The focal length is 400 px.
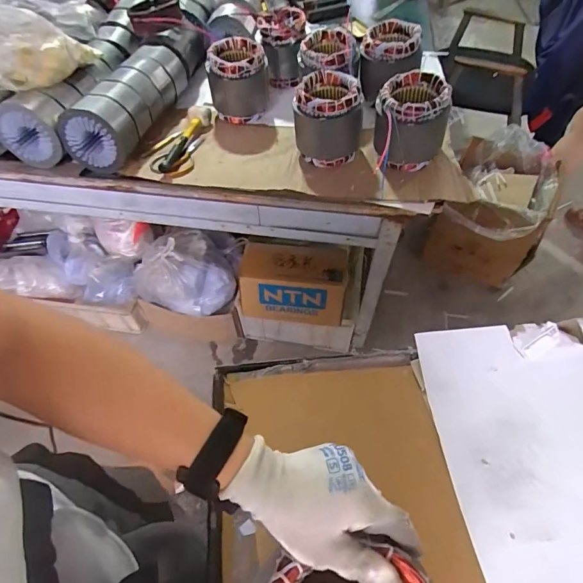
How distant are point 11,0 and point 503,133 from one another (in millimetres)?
1618

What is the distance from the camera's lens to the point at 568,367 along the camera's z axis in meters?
0.52

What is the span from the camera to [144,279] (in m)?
1.31

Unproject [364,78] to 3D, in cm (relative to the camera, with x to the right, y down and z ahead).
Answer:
(19.2, -55.7, 105.2)

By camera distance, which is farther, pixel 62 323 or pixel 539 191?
pixel 539 191

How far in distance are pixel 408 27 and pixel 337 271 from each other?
65.5cm

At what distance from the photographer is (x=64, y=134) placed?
93.6 centimetres

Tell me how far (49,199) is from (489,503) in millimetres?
1228

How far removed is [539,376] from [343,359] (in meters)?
0.26

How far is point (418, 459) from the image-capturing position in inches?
19.67

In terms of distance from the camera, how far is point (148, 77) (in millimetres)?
1045

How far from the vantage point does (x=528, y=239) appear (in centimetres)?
148.1

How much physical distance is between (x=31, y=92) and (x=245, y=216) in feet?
1.76

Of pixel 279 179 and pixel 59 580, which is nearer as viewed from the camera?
pixel 59 580

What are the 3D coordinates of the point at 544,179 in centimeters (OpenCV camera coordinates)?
(94.9, -42.1, 150.8)

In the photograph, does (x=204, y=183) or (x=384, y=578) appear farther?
(x=204, y=183)

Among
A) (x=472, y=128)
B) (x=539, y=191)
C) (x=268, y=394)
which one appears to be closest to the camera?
(x=268, y=394)

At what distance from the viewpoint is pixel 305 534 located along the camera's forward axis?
295mm

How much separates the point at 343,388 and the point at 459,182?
0.58 meters

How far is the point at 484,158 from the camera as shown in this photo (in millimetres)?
1621

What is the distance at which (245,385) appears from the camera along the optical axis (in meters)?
0.55

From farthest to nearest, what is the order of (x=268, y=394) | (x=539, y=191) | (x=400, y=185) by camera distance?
(x=539, y=191)
(x=400, y=185)
(x=268, y=394)

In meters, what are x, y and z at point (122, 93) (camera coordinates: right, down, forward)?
(-0.422, -0.492, 1.002)
